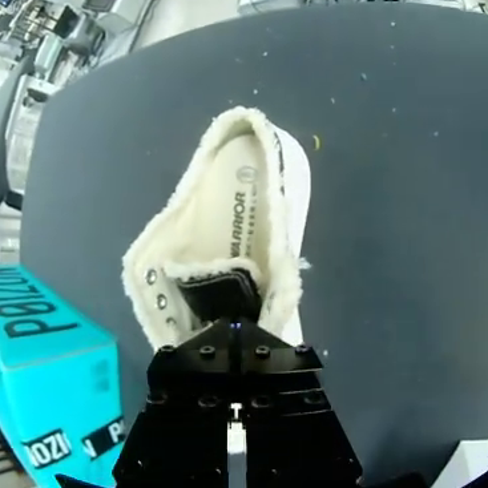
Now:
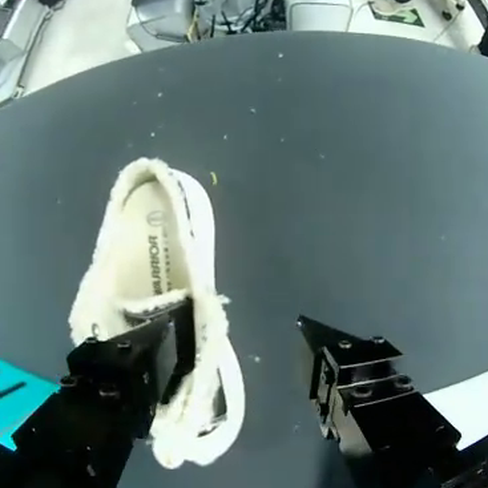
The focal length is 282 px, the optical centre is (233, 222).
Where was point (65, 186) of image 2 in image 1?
[159, 138]
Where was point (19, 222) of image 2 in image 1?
[107, 170]
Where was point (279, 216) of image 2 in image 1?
[382, 193]
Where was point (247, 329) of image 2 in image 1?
[323, 316]
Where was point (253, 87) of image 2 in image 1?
[363, 54]
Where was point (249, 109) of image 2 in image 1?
[358, 76]
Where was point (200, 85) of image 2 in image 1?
[307, 48]
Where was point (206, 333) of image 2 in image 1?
[273, 301]
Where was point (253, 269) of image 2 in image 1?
[343, 248]
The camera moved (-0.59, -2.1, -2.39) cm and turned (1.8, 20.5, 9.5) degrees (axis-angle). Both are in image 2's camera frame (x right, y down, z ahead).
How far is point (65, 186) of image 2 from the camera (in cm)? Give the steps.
Same point in image 1: (159, 138)
Lens distortion: too large to triangulate
Depth by eye ≈ 26.5 cm
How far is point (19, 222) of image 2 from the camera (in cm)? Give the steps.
Same point in image 1: (107, 170)
Lens distortion: too large to triangulate
Depth by eye ≈ 27.6 cm
